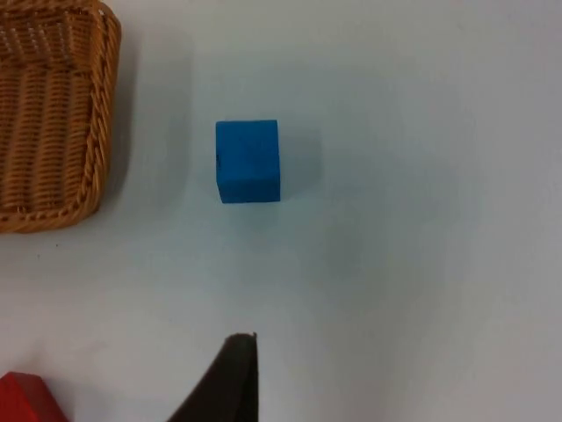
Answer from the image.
Q1. What's the depth to the blue cube at pixel 248,160?
A1. 40.7cm

Q2. Width of the blue cube at pixel 248,160 please.
A2. 4.8cm

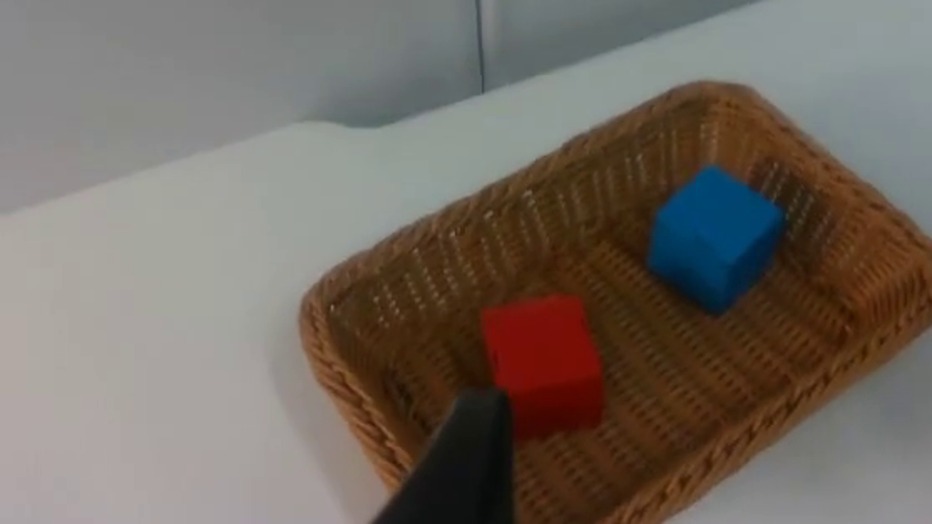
Q3. What's the depth to the red cube?
A3. 48.6cm

Q4. Width of the red cube please.
A4. 5.1cm

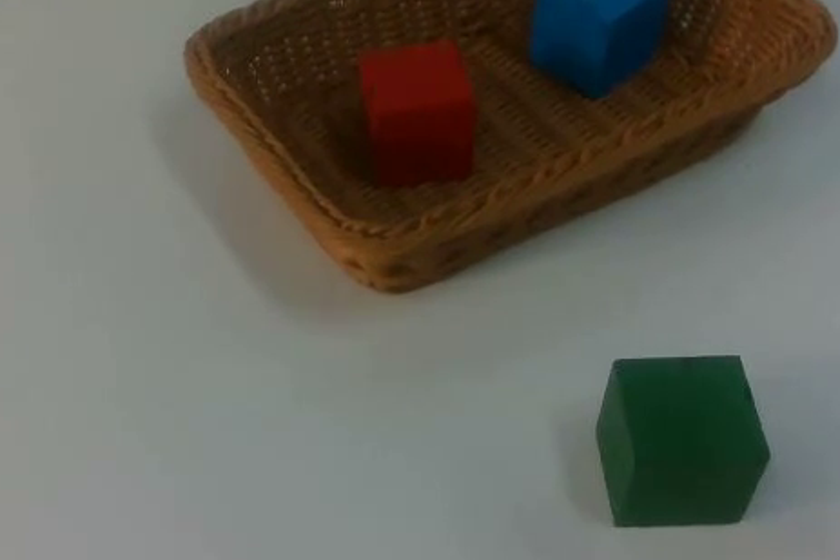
Q5. What's the depth to the green cube?
A5. 41.9cm

Q6. Width of the green cube please.
A6. 6.8cm

